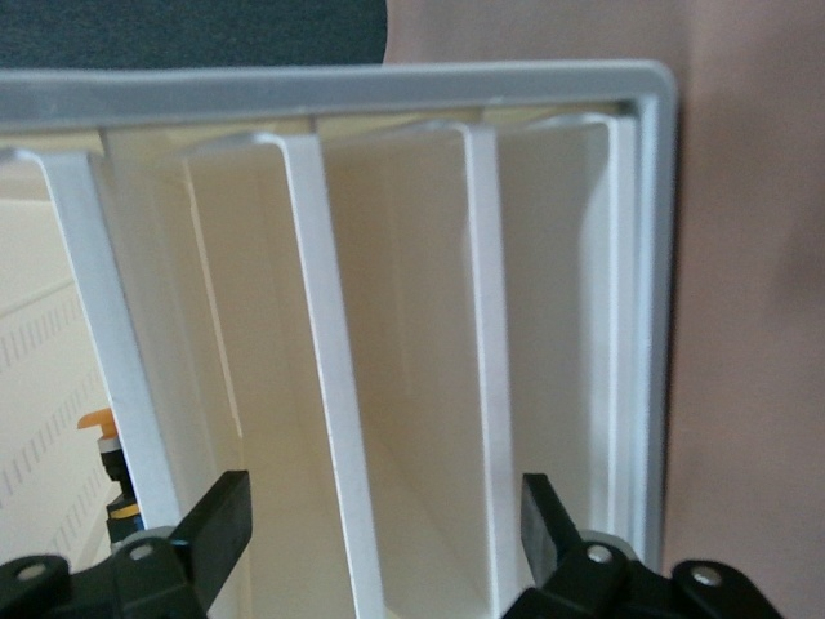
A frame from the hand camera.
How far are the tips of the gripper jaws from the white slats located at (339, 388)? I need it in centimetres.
4.1
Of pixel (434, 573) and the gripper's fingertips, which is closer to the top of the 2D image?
the gripper's fingertips
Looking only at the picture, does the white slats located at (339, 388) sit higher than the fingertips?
yes
